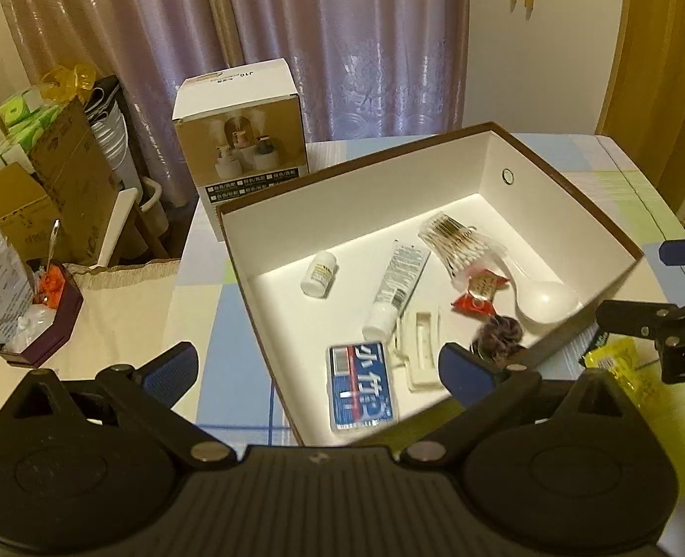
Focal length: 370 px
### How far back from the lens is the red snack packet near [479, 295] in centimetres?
36.2 centimetres.

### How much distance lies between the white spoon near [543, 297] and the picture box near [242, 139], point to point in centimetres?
I get 36.9 centimetres.

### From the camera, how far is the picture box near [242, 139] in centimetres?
35.5 centimetres, roughly.

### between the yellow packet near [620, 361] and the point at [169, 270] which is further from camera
The point at [169, 270] sits farther back.

